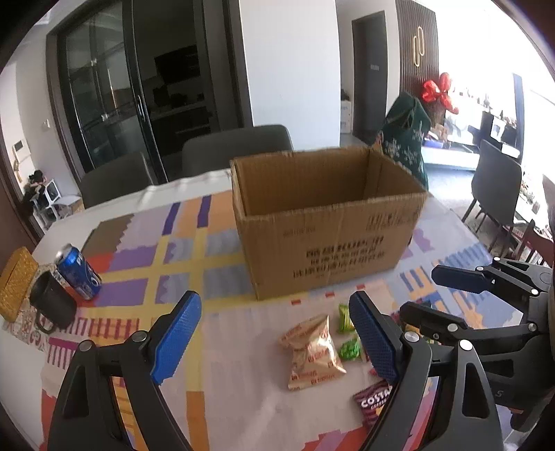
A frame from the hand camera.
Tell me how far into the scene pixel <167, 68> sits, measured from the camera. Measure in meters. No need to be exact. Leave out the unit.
2.22
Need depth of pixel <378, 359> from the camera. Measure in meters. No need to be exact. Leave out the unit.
0.07
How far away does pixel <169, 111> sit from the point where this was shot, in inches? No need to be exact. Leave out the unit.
102
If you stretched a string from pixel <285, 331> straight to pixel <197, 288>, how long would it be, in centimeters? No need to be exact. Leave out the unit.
15
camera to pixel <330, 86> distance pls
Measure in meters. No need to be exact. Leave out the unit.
1.10
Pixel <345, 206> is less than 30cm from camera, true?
Yes
